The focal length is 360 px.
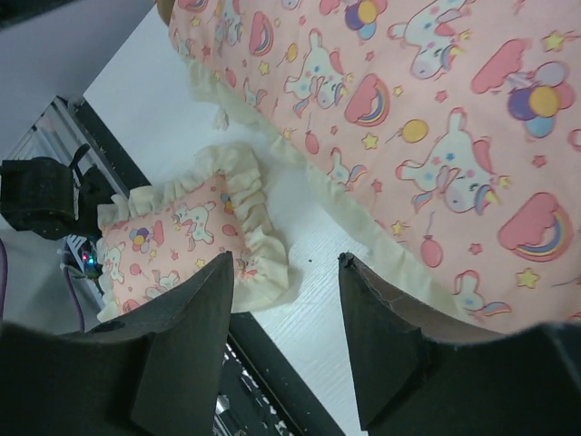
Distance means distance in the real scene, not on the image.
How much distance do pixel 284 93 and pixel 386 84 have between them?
0.286 feet

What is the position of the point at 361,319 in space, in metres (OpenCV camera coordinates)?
(0.020, 0.029, 0.101)

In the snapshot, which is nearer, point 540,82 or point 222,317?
point 222,317

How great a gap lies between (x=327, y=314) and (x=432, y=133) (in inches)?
9.37

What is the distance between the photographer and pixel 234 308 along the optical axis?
403 millimetres

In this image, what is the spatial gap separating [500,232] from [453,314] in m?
0.060

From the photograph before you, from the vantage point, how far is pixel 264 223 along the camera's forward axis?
423 mm

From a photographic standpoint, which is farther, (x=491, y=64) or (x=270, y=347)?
(x=270, y=347)

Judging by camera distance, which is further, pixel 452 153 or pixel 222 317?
pixel 452 153

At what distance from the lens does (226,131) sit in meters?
0.490

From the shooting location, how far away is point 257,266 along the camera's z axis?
1.305 ft

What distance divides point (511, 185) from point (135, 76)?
0.592 metres

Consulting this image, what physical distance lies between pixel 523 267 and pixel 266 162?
32.4 cm

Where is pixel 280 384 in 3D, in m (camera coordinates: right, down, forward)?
(-0.011, 0.181, 0.385)

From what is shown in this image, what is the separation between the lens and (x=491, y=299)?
0.196 metres

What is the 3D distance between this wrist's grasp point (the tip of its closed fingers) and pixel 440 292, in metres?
0.118

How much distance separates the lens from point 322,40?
0.830 feet

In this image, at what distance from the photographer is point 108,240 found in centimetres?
44.4

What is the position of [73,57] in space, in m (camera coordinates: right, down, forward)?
(-0.398, -0.297, 0.645)

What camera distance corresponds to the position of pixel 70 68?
0.654 metres

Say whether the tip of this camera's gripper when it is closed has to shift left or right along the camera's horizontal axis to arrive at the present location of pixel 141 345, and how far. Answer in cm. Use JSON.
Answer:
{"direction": "left", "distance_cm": 2.2}

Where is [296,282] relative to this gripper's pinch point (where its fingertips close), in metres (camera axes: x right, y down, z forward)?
(0.009, 0.056, 0.254)

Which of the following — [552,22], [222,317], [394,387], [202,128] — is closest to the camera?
[394,387]

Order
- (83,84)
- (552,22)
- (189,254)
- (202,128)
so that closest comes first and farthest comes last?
(552,22), (189,254), (202,128), (83,84)

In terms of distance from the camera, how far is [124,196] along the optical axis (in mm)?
511

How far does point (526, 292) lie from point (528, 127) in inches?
3.40

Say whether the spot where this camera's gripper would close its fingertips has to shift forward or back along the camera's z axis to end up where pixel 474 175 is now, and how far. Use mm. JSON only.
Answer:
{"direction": "forward", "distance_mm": 42}
